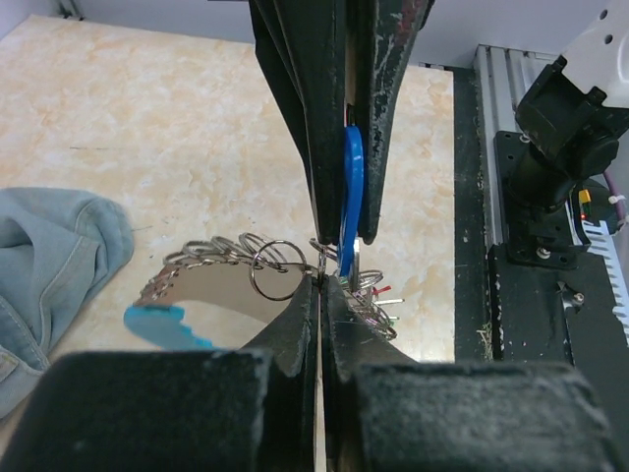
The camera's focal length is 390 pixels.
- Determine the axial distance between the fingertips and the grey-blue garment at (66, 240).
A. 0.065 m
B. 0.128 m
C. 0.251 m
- B
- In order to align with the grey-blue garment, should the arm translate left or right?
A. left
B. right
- A
